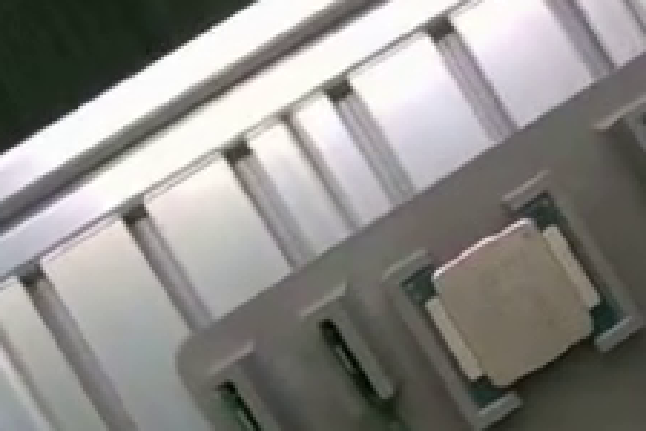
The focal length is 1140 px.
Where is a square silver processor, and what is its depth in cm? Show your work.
Position in the image: (512, 303)
Opposite edges: (447, 343), (577, 265)
Size in pixels = sqrt((577 - 447)^2 + (343 - 265)^2) = 152 px
Real size: about 4.8 cm
Depth = focal length * real size / size in pixels = 1140 * 4.8 / 152 = 36.0 cm
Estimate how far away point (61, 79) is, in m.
1.201
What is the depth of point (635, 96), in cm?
37.6
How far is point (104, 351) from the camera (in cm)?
37.6
